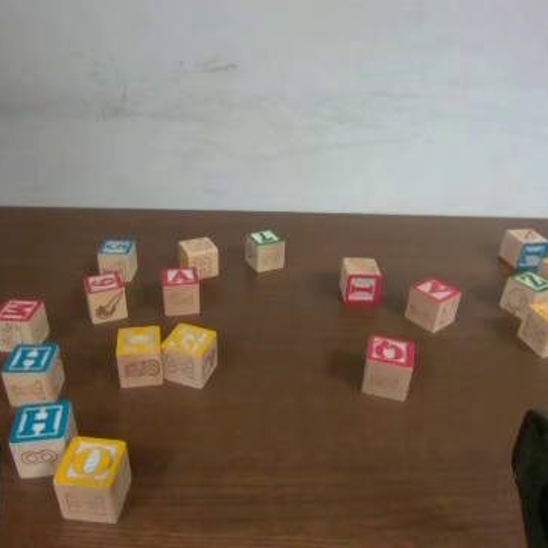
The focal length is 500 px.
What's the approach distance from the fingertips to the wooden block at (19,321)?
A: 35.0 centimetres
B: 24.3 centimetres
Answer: B: 24.3 centimetres
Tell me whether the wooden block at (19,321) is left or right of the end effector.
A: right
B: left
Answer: B: left
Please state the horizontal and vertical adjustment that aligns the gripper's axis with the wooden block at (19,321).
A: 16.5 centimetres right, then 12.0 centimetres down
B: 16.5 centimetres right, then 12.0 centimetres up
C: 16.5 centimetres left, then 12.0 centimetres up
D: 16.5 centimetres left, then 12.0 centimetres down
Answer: D: 16.5 centimetres left, then 12.0 centimetres down
